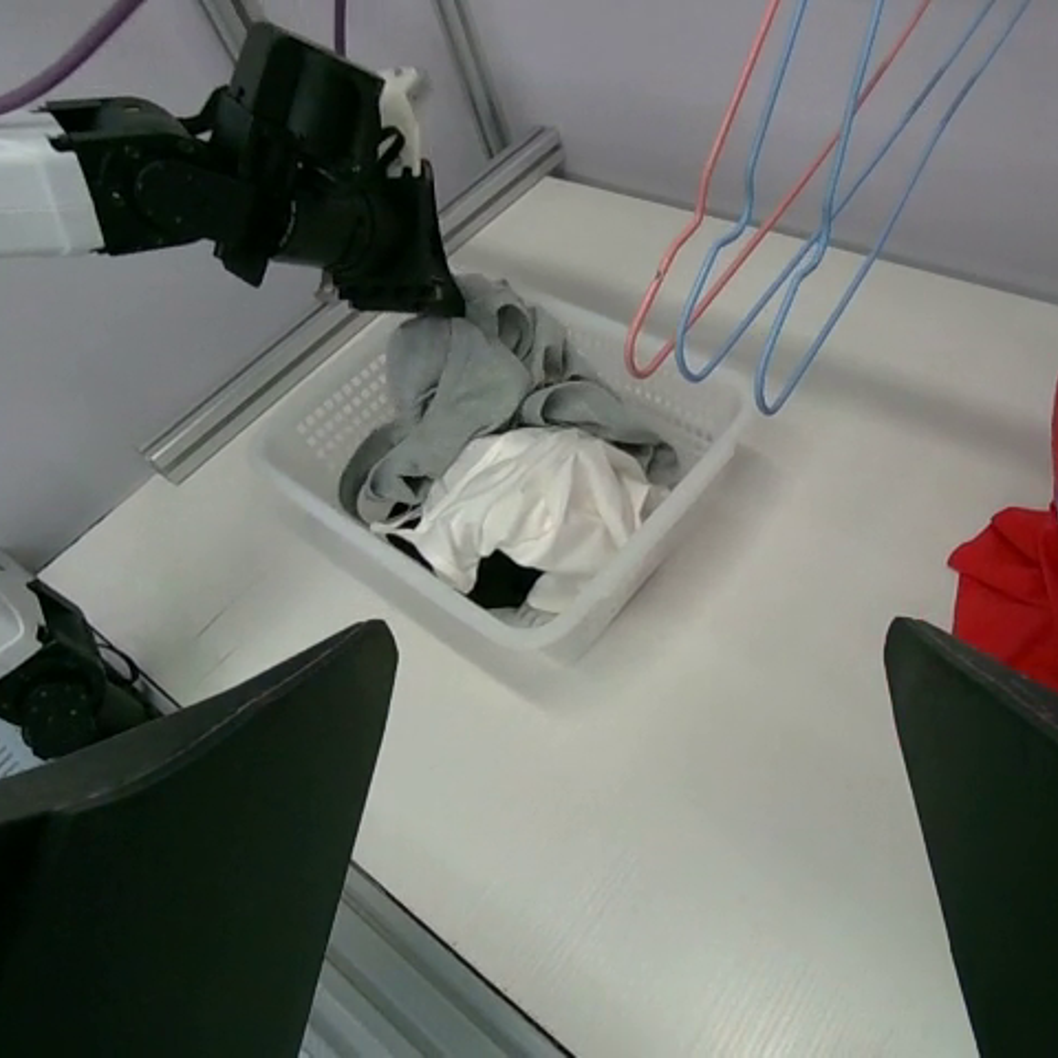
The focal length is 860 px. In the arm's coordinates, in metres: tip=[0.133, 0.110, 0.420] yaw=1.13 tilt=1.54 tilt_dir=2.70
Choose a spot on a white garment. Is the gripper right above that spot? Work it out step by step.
White garment: at (549, 497)
Where the gripper would land: (774, 1020)
Gap right in the picture ≈ -0.116 m
Gap up in the picture ≈ 0.299 m
Picture right, in the arm's axes = (cos(yaw), sin(yaw)) = (cos(1.13), sin(1.13)) = (0.427, 0.904)
Picture up, in the arm's axes = (-sin(yaw), cos(yaw)) = (-0.904, 0.427)
Move = gap right · picture right + gap up · picture up = -0.116 · (0.427, 0.904) + 0.299 · (-0.904, 0.427) = (-0.320, 0.023) m
Goal = tip + move = (0.133, 0.110) + (-0.320, 0.023) = (-0.187, 0.133) m
Distance to move = √((-0.320)² + 0.023²) = 0.321 m
Lined up (within 0.02 m)? 0.321 ≥ 0.02, so no
